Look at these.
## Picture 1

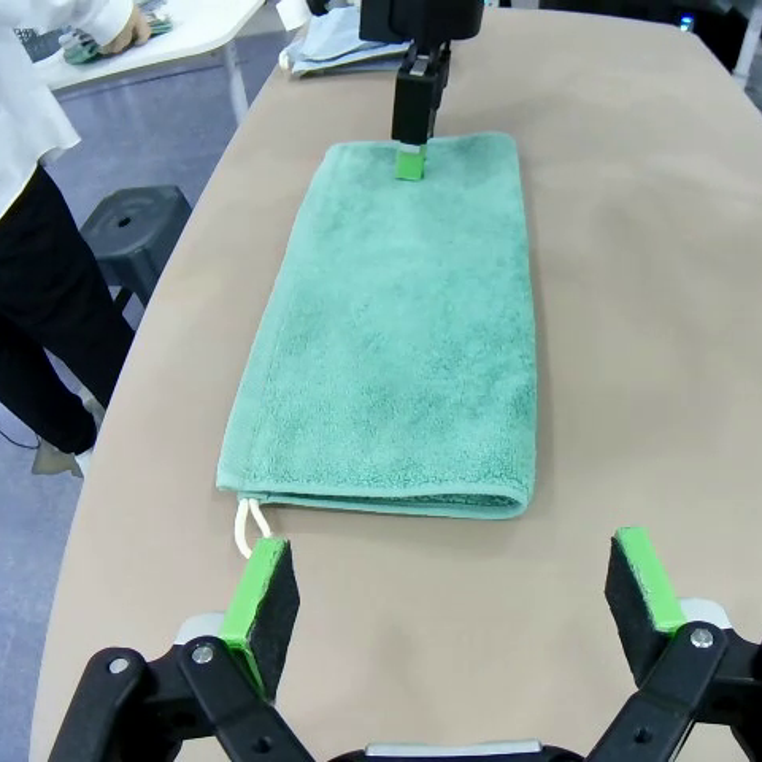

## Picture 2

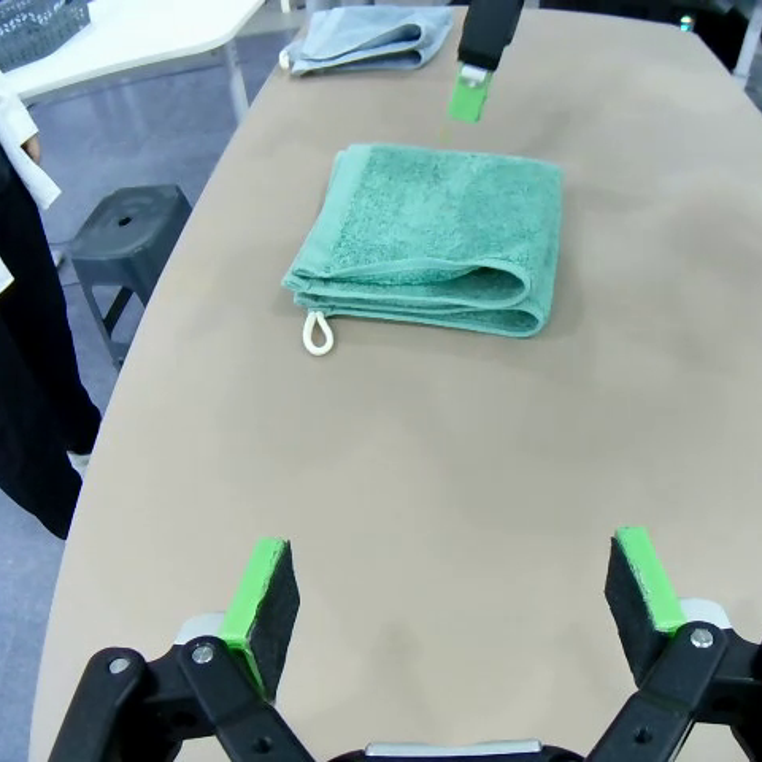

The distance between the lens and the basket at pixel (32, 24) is 74 centimetres.
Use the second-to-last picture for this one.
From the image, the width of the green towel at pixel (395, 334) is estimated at 18 centimetres.
